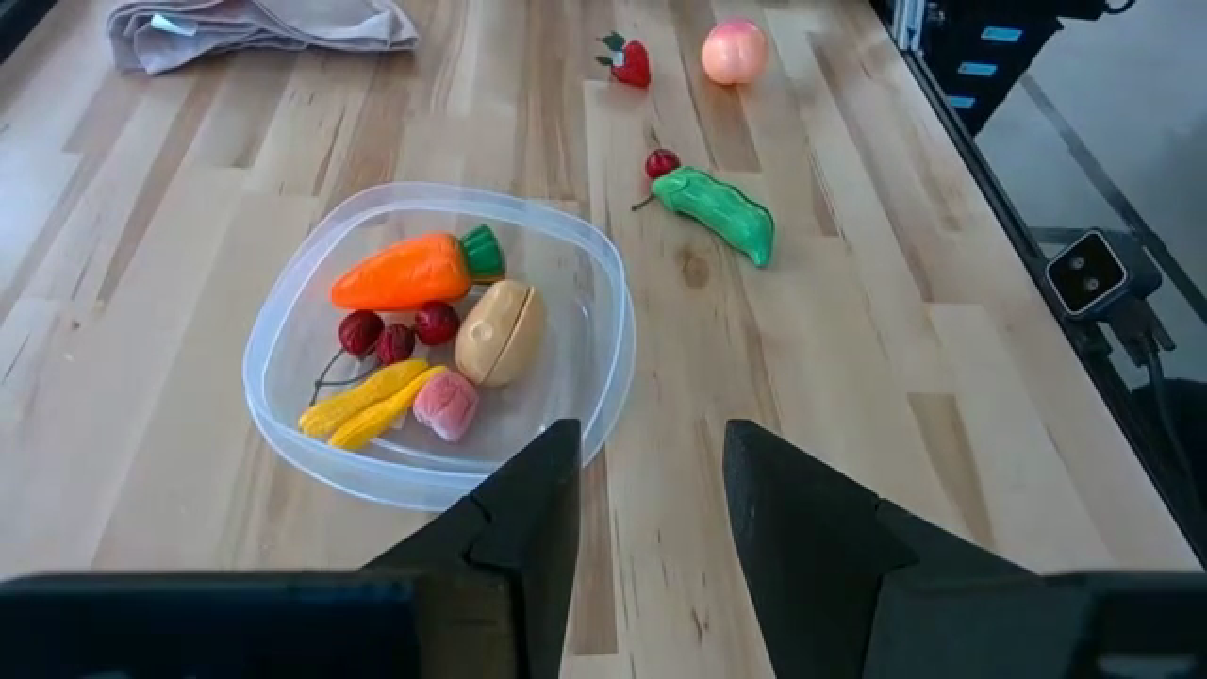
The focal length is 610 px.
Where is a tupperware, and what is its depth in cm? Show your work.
Position in the image: (608, 300)
Opposite edges: (256, 312), (628, 386)
Size in the image = √((628 − 256)² + (386 − 312)²) = 379 px
Physical size ≈ 21.0 cm
Depth = focal length × physical size ÷ size in the image = 610 × 21.0 ÷ 379 = 33.8 cm
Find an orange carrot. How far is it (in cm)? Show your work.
Position in the image: (408, 270)
Opposite edges: (331, 290), (500, 253)
Size in the image = √((500 − 331)² + (290 − 253)²) = 173 px
Physical size ≈ 9.0 cm
Depth = focal length × physical size ÷ size in the image = 610 × 9.0 ÷ 173 = 31.7 cm
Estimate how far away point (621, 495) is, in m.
0.306
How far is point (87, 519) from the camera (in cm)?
26.6
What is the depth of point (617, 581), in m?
0.281
